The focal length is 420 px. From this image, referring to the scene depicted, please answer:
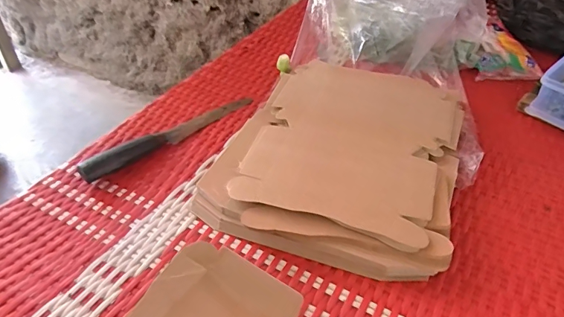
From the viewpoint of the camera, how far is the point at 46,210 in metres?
0.437

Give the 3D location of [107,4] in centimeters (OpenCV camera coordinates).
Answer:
(-78.3, -68.9, 188.3)

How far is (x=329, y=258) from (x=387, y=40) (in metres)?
0.418

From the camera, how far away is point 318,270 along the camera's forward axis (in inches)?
15.69

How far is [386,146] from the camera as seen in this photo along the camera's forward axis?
0.480 metres

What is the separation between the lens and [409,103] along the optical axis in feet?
1.800

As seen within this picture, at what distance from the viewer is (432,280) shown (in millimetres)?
390

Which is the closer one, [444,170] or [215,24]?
[444,170]

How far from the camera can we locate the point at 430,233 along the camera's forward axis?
0.387 m

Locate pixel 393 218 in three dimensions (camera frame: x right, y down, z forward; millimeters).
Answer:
(108, 58, 403)

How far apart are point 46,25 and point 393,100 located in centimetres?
220.8

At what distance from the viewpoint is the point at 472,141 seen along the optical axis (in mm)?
498

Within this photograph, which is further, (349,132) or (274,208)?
(349,132)

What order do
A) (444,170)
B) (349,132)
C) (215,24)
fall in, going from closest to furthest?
(444,170)
(349,132)
(215,24)

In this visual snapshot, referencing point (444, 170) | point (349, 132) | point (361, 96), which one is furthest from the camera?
point (361, 96)

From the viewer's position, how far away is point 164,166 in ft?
1.632

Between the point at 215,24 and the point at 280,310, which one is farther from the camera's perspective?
the point at 215,24

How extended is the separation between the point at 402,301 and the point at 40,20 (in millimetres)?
2439

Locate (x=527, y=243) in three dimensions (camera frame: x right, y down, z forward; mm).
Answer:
(244, 85, 414)

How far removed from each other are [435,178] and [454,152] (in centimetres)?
6.7

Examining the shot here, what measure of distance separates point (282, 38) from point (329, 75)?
200mm

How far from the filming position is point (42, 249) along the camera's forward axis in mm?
405

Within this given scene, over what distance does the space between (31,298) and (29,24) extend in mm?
2357
